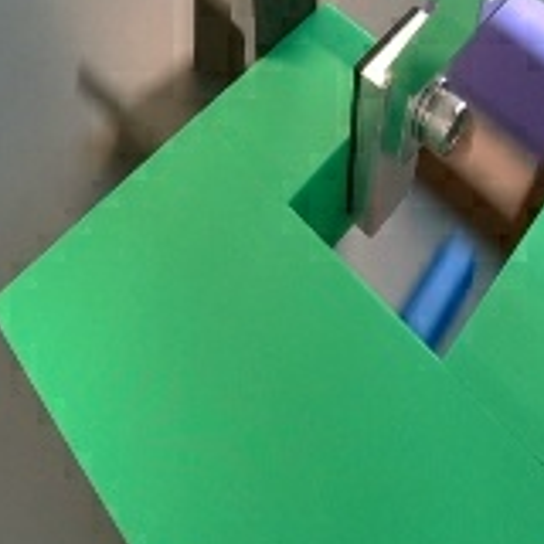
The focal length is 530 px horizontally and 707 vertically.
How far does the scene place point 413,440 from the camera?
0.099 metres

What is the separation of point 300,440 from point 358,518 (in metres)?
0.015

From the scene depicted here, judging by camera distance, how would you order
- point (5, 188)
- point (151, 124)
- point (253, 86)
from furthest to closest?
point (151, 124), point (5, 188), point (253, 86)

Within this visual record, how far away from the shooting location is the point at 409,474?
0.096m

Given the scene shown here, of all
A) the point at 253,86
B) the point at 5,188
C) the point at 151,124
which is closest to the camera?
the point at 253,86

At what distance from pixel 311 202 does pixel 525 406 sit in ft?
0.194

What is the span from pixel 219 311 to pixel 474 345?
0.053 meters

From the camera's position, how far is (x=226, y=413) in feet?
0.342

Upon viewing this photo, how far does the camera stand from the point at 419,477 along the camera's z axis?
0.315ft

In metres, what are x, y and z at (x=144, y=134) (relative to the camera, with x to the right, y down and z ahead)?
(-0.061, -0.050, 0.257)

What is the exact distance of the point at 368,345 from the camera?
107 mm

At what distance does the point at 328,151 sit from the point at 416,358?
0.149 ft

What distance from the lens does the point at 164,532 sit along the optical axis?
96 mm

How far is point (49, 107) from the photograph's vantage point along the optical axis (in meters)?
0.306

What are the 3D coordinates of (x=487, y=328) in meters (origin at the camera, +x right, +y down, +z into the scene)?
(0.045, 0.009, 0.108)

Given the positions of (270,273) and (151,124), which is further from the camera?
(151,124)

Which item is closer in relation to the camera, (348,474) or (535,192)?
(348,474)

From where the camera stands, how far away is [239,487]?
9.8cm

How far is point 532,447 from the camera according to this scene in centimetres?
9.7

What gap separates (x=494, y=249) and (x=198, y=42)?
19.6 centimetres

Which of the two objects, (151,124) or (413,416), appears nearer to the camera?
(413,416)

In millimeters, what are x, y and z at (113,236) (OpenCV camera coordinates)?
(-36, -6, 124)

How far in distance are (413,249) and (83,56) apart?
216 mm
